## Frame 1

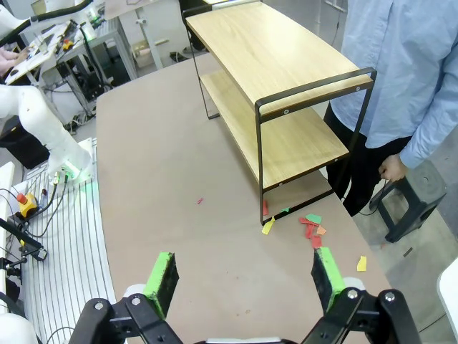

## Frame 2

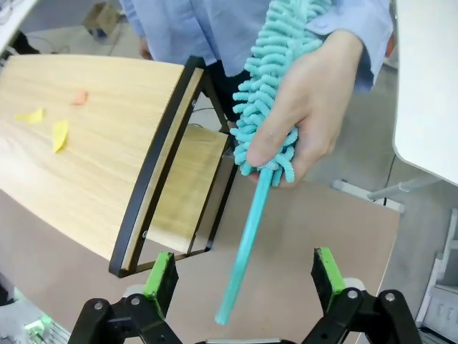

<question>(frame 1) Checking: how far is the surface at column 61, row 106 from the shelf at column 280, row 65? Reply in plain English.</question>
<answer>About 260.1 cm.</answer>
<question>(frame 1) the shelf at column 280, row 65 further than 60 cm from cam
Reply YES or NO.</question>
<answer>NO</answer>
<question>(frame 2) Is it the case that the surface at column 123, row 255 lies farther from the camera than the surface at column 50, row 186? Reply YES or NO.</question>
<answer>NO</answer>
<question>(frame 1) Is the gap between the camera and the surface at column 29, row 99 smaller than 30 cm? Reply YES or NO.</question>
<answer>NO</answer>
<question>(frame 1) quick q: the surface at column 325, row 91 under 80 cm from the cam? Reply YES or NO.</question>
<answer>YES</answer>
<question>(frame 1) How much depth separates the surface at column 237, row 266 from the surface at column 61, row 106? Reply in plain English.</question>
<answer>Approximately 162.9 cm.</answer>
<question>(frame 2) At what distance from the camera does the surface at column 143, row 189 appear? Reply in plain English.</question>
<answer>About 19.7 cm.</answer>
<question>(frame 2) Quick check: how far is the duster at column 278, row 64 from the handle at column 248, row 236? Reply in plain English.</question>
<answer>Estimated: 14.9 cm.</answer>
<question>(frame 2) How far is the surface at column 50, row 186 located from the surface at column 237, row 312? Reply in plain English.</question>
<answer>Approximately 44.0 cm.</answer>
